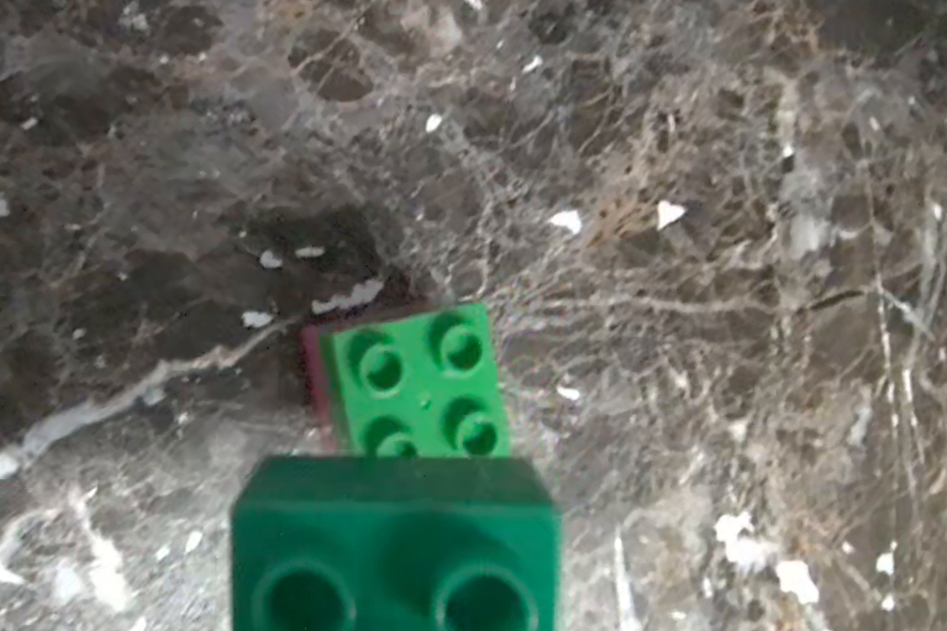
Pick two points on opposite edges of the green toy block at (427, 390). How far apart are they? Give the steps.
True size ≈ 3.3 cm
Edge pixels: (330, 409), (498, 377)
Size in the image = √((498 − 330)² + (409 − 377)²) = 171 px
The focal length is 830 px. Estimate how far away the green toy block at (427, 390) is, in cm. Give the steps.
Distance from the camera = focal length × true size / size in the image = 830 × 3.3 / 171 = 16.0 cm
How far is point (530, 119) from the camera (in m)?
0.206
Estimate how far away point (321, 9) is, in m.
0.194
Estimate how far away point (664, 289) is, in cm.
21.5
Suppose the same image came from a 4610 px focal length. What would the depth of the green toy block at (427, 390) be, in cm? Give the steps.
Distance from the camera = focal length × true size / size in the image = 4610 × 3.3 / 171 = 89.0 cm
